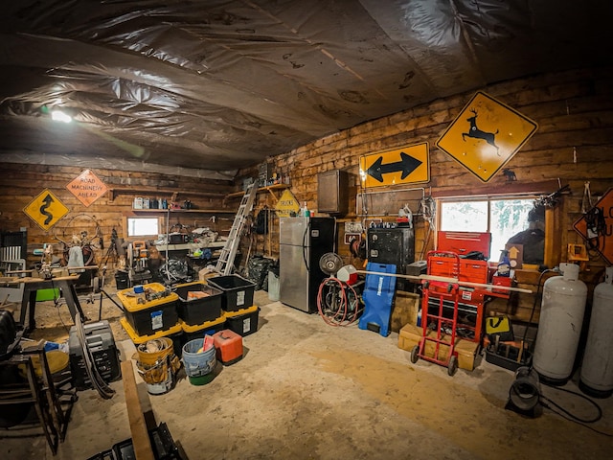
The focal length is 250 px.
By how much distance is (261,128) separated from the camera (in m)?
4.36

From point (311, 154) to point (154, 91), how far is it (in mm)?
2916

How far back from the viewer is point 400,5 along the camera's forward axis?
1804mm

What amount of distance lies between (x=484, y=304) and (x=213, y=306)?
319cm

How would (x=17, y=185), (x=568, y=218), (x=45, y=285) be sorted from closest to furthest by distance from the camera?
(x=568, y=218)
(x=45, y=285)
(x=17, y=185)

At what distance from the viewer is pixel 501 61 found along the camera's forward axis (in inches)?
99.2

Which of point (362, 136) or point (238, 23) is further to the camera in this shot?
point (362, 136)

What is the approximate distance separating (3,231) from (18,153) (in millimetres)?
1627

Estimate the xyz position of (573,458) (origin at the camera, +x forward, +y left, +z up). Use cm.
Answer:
(165, -174, -149)

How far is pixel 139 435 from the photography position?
4.64 ft

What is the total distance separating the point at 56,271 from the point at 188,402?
2974 mm

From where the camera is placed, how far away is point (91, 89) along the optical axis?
2.82m

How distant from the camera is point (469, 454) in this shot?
1.69m

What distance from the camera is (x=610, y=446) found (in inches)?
68.7

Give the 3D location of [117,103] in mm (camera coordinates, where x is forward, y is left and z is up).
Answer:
(3256, 2424, 1627)

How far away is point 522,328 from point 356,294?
197 centimetres

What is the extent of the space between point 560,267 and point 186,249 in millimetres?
7291

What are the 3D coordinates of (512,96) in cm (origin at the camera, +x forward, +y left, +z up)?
(288, -234, 152)

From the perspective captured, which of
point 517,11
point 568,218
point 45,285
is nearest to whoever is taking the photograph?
point 517,11

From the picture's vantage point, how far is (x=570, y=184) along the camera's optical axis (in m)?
2.63

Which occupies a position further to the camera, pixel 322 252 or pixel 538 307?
pixel 322 252

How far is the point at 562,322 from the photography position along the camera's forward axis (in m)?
2.34

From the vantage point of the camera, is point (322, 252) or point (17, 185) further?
point (17, 185)
